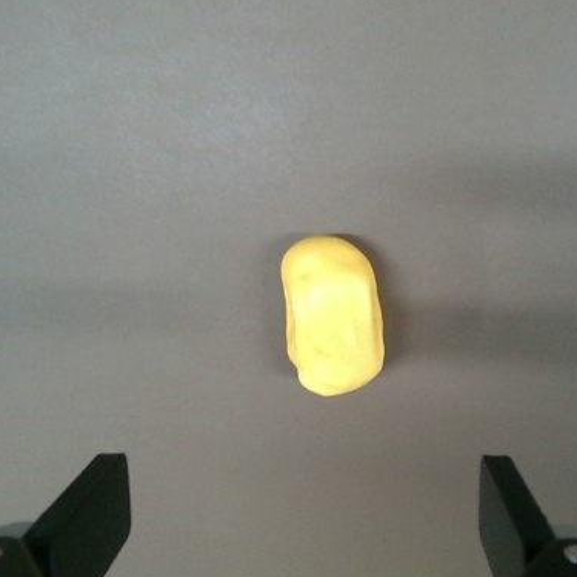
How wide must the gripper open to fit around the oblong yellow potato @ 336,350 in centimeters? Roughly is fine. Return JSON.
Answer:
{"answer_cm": 5}
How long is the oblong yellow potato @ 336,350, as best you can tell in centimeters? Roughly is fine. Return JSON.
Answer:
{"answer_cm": 9}
